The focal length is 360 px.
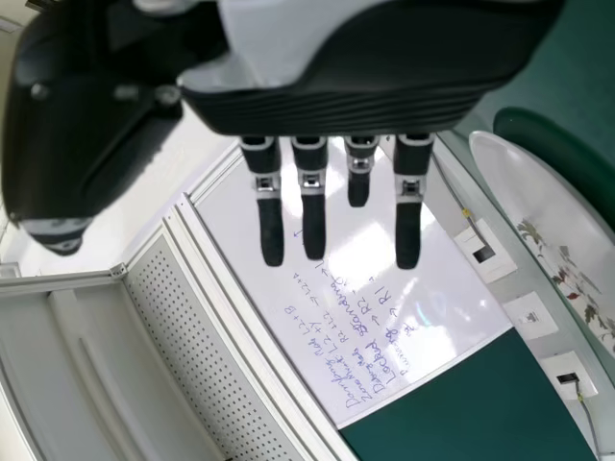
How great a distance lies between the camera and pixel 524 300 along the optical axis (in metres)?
0.67
